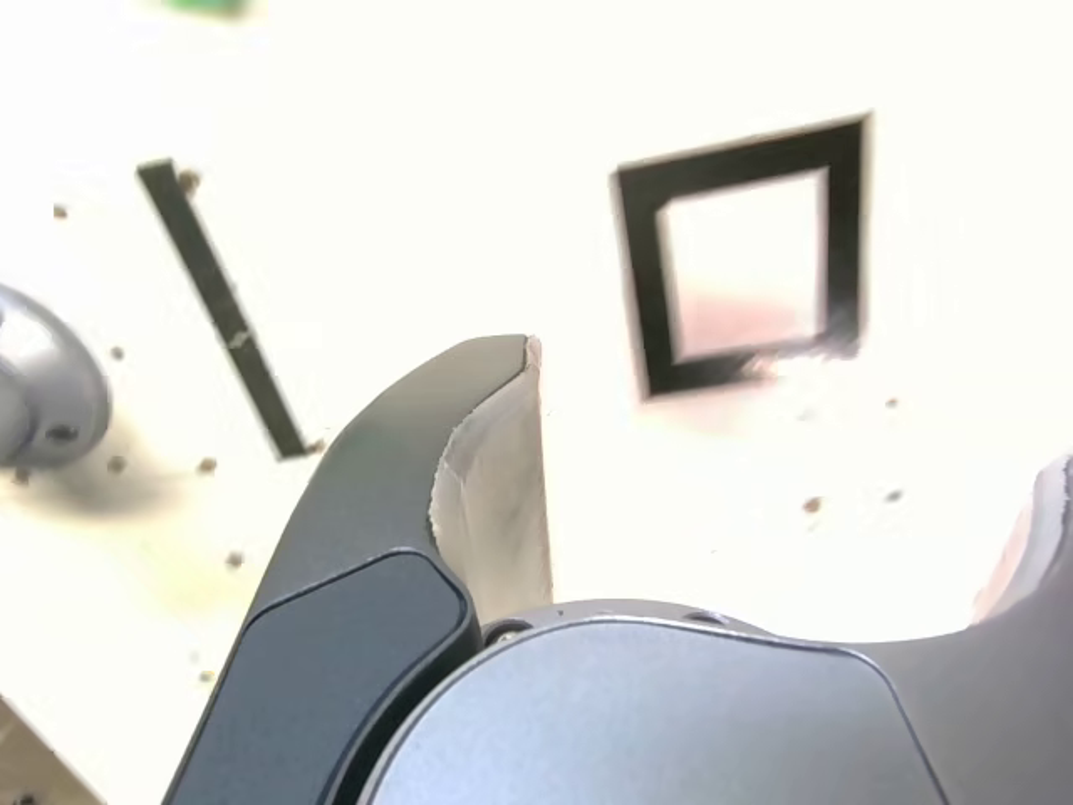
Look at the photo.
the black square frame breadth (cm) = 9.3
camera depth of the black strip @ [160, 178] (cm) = 26.7
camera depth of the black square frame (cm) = 25.8
